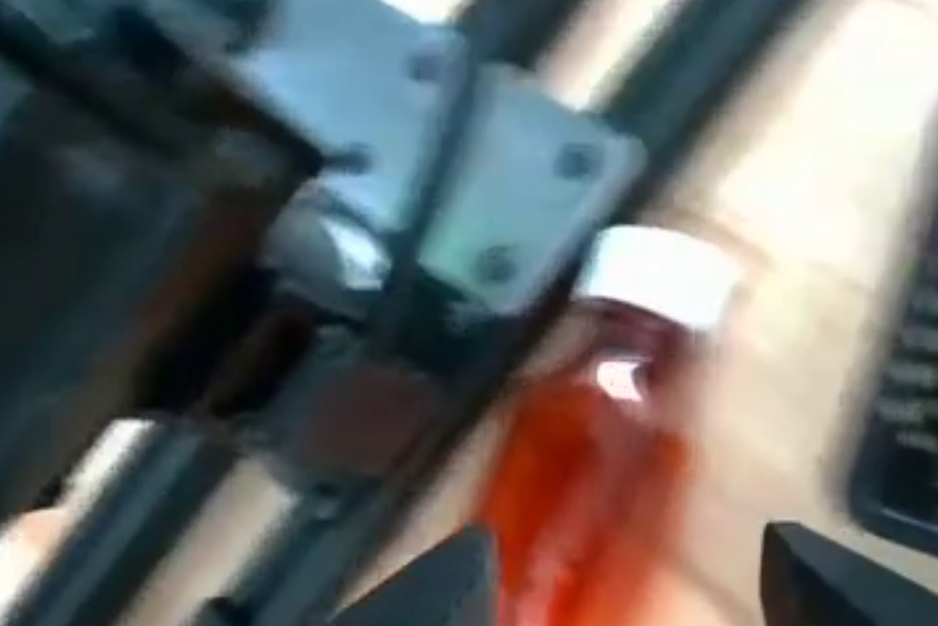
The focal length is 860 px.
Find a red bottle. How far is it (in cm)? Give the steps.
Position in the image: (579, 511)
Edges: (501, 448), (681, 490)
Span in the image = √((681 - 501)² + (490 - 448)²) = 185 px
Real span ≈ 4.2 cm
Distance = focal length × real span / span in the image = 860 × 4.2 / 185 = 19.5 cm
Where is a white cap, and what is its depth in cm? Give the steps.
Position in the image: (661, 273)
Edges: (650, 310), (673, 231)
Span in the image = √((673 - 650)² + (310 - 231)²) = 82 px
Real span ≈ 1.8 cm
Distance = focal length × real span / span in the image = 860 × 1.8 / 82 = 18.9 cm
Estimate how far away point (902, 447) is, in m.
0.147
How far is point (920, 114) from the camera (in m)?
0.198
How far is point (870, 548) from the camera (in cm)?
18.5
